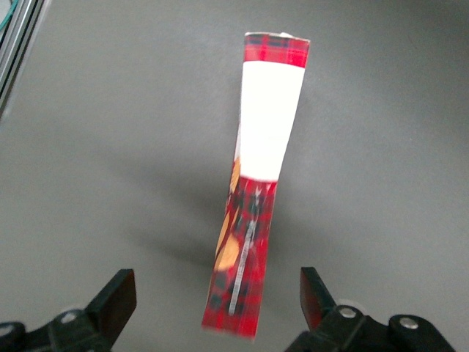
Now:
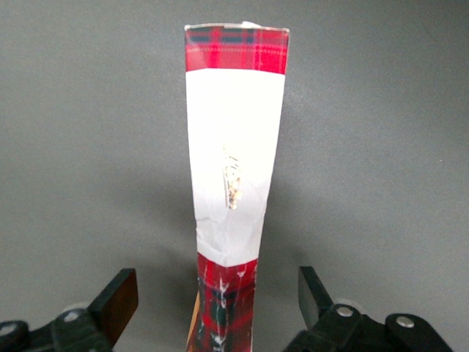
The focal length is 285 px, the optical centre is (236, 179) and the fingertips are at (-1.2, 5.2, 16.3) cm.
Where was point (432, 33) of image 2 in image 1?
[414, 42]
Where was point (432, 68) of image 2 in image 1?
[411, 69]
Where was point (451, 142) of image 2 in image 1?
[419, 126]
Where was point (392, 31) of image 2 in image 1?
[384, 38]
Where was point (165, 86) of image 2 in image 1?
[210, 67]
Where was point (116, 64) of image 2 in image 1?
[173, 46]
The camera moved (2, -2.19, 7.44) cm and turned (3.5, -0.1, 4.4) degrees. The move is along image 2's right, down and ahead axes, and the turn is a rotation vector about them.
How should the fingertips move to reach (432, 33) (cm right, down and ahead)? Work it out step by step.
In image 1: (414, 42)
Lens distortion: small
With the camera's turn undone = (414, 42) rotated by (-3.5, 0.1, -4.4) degrees = (400, 50)
Parallax in x = 400 - 432 = -32 px
Pixels from centre = 400 - 236 = 164 px
Depth = (focal length * move right - pixels from centre * move ahead) / parallax = (285 * 2 - 164 * 7.44) / (-32) = (570 - 1220.16) / (-32) = -650.16 / (-32) = 20.3 cm
Right of the camera ≈ 14.1 cm
Down from the camera ≈ -10.5 cm
From the fingertips = (right, down, depth) - fingertips = (14.1, -10.5, 20.3) - (-1.2, 5.2, 16.3) = (15.3, -15.7, 4.0) cm
Would the fingertips close on that exact spot? no
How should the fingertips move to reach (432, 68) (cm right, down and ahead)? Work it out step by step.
In image 1: (411, 69)
Lens distortion: small
With the camera's turn undone = (411, 69) rotated by (-3.5, 0.1, -4.4) degrees = (400, 76)
Parallax in x = 400 - 432 = -32 px
Pixels from centre = 400 - 236 = 164 px
Depth = (focal length * move right - pixels from centre * move ahead) / parallax = (285 * 2 - 164 * 7.44) / (-32) = (570 - 1220.16) / (-32) = -650.16 / (-32) = 20.3 cm
Right of the camera ≈ 14.1 cm
Down from the camera ≈ -8.0 cm
From the fingertips = (right, down, depth) - fingertips = (14.1, -8.0, 20.3) - (-1.2, 5.2, 16.3) = (15.3, -13.2, 4.0) cm
Would the fingertips close on that exact spot? no
